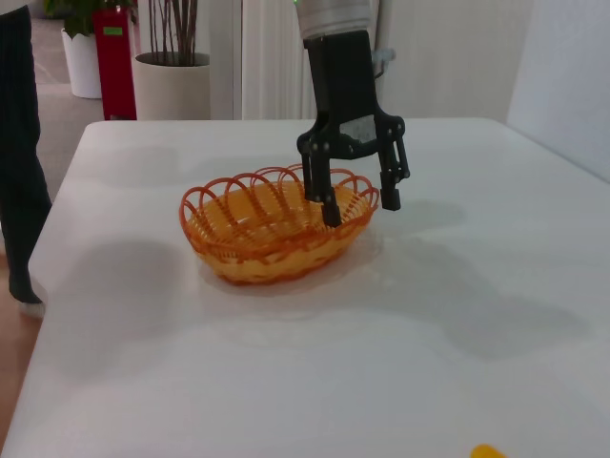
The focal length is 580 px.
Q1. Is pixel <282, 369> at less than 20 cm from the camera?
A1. No.

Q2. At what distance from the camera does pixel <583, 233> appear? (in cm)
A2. 54.4 cm.

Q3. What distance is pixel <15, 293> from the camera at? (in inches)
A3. 61.6 in.

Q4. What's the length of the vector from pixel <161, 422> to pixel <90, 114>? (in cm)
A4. 329.2 cm.

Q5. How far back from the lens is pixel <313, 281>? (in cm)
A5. 44.2 cm.

